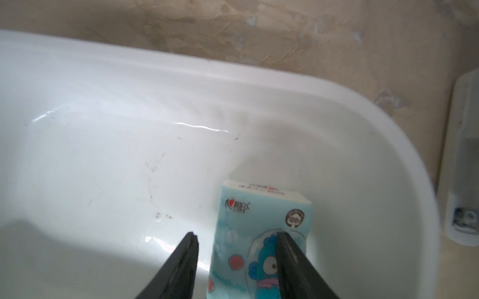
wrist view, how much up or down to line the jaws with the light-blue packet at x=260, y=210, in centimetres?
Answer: up: 1.9 cm
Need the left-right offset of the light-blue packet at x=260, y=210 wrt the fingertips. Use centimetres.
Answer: right: 1.2 cm
